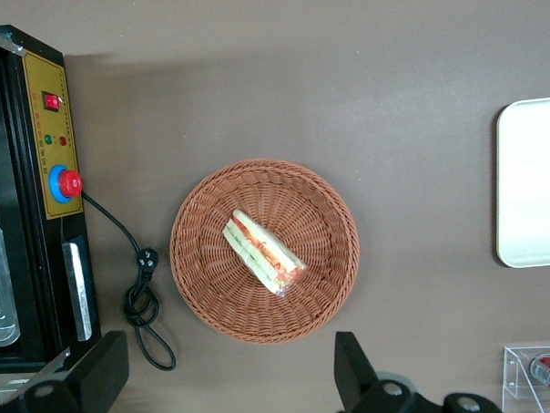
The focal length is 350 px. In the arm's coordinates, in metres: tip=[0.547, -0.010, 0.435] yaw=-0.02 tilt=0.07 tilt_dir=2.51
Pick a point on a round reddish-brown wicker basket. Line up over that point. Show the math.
Round reddish-brown wicker basket: pixel (281, 195)
Where the gripper would land: (266, 227)
Offset right in the image ≈ 0.024 m
Offset up in the image ≈ 0.045 m
Image right, in the arm's axes = (cos(yaw), sin(yaw)) = (cos(-0.02), sin(-0.02)) = (1.000, -0.020)
Image up, in the arm's axes = (-sin(yaw), cos(yaw)) = (0.020, 1.000)
Move = offset right × image right + offset up × image up = 0.024 × (1.000, -0.020) + 0.045 × (0.020, 1.000) = (0.025, 0.045) m
Goal = tip + move = (0.547, -0.010) + (0.025, 0.045) = (0.572, 0.035) m
Distance to move = √(0.025² + 0.045²) = 0.051 m
Lined up before moving (within 0.02 m)? 0.051 ≥ 0.02, so no
